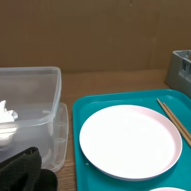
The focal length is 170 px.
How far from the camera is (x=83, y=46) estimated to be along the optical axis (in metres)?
0.58

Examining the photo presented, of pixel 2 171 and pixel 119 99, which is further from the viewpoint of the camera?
pixel 119 99

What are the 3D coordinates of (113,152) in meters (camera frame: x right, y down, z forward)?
(0.033, 0.100, 0.302)

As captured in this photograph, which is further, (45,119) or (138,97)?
(138,97)

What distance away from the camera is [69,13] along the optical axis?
525 mm

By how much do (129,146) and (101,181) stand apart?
8.2 cm

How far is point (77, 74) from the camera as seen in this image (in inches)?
23.73

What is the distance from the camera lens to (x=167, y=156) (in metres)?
0.28

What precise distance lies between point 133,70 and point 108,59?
0.10m

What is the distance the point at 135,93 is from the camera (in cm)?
45.9

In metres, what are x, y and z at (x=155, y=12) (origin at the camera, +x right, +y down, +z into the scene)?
(0.199, -0.275, 0.546)

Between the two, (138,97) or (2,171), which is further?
(138,97)

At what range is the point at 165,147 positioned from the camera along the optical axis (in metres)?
0.30

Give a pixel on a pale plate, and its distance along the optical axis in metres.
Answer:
[130, 140], 0.323 metres

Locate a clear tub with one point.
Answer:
(49,106)

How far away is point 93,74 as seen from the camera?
607 mm

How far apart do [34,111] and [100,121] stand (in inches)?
6.00

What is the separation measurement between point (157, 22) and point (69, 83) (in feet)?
1.18

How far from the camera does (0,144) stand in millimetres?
239
